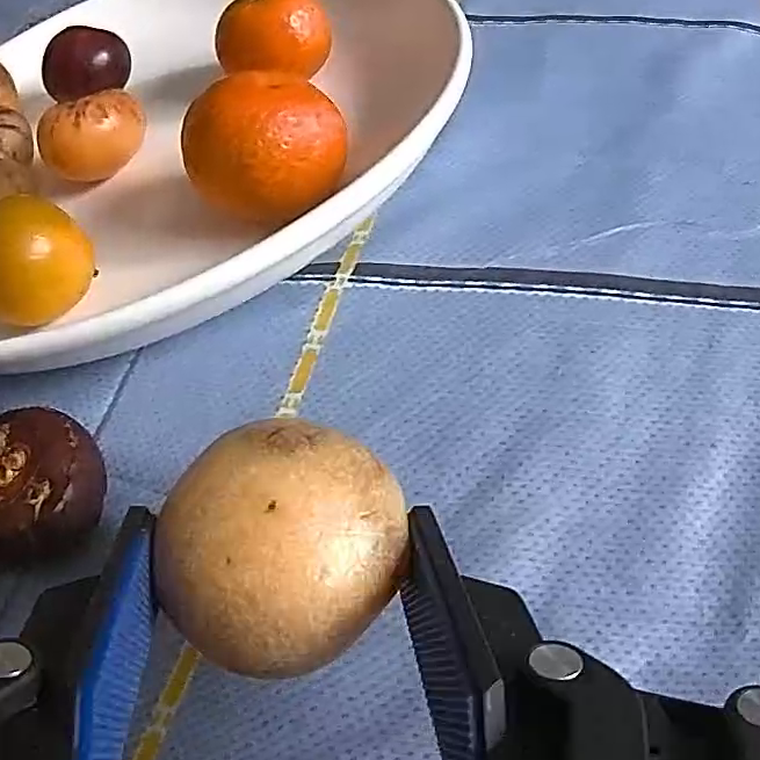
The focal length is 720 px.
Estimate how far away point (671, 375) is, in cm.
15.5
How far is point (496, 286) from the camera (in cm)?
18.7
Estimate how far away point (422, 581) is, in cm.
10.1
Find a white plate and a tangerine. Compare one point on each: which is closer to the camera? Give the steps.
White plate: at (417, 59), depth ≈ 23.5 cm
Tangerine: at (262, 138), depth ≈ 18.4 cm
Comparison: 18.4 < 23.5
Closer: tangerine
